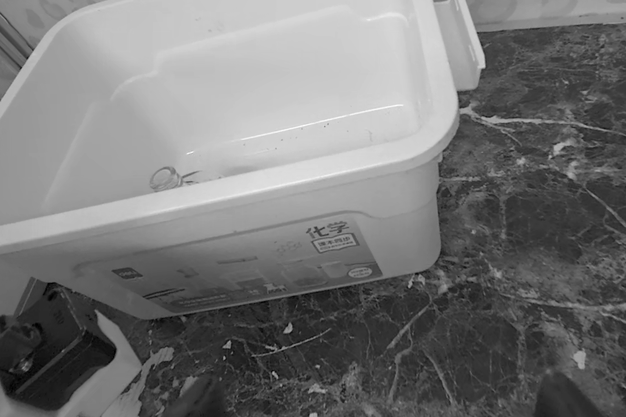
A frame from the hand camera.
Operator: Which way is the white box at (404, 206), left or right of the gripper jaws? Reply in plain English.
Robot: The white box at (404, 206) lies to the gripper's right.
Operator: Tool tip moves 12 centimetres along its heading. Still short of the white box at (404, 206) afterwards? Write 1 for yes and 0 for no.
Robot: 1
